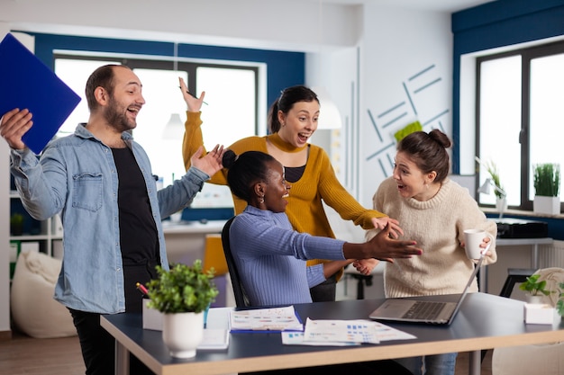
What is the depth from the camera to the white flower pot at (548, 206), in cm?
553.1
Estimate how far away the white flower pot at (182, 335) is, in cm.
179.3
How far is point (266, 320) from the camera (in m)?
2.236
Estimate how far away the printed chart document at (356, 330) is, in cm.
207.2
